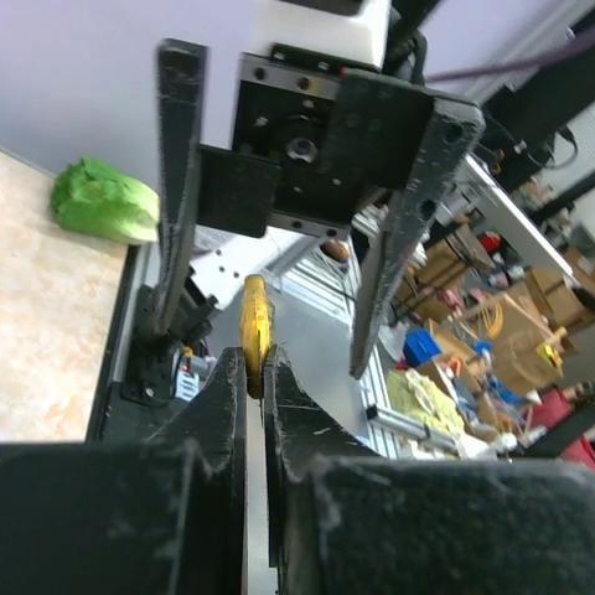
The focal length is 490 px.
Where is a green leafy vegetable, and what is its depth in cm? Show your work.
Pixel: (96, 201)
Opposite edges: (100, 235), (114, 169)
Span in pixels = √((114 − 100)² + (235 − 169)²) = 67 px
Physical span ≈ 10.2 cm
Distance from the camera = focal length × physical span ÷ span in pixels = 490 × 10.2 ÷ 67 = 74.6 cm
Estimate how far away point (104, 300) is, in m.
0.701
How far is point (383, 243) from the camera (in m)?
0.220
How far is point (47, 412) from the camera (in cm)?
55.6
